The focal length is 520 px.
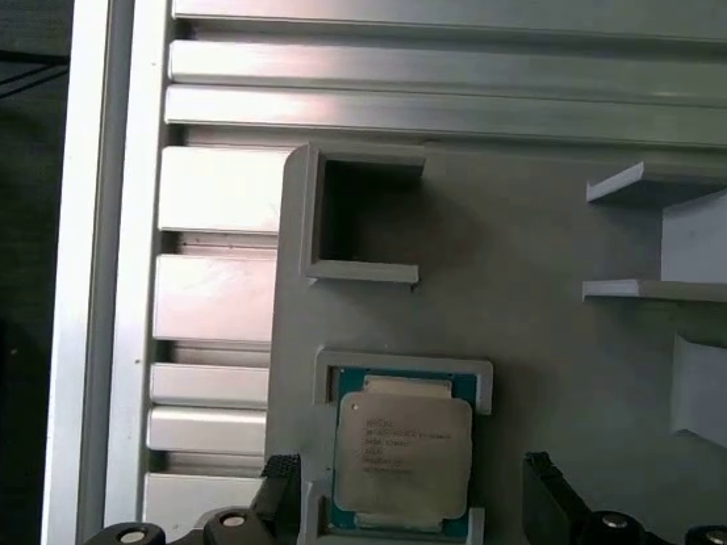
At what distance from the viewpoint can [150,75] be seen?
0.639ft

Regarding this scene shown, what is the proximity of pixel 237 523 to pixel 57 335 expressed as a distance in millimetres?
127

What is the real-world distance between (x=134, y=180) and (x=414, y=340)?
0.388 feet

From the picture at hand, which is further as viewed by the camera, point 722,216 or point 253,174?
point 253,174

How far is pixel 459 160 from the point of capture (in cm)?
18.4

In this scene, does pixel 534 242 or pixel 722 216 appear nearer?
pixel 722 216

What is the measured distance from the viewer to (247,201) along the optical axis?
0.193 m

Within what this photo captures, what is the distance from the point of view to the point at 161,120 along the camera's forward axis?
0.640 ft

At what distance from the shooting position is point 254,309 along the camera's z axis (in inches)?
7.56

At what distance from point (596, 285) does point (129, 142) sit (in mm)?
173

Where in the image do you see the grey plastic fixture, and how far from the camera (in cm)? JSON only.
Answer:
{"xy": [539, 339], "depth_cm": 18.1}

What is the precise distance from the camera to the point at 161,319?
19.3 centimetres

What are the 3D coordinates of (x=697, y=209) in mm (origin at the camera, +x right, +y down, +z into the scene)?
(105, -20, 160)

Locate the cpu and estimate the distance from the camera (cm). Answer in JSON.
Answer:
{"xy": [402, 456], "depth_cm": 16.6}

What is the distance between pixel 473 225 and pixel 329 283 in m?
0.055

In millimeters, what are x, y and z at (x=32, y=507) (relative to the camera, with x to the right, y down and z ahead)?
(-658, 467, 1052)

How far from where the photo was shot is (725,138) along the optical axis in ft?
0.613

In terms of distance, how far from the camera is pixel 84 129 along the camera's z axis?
0.195 metres
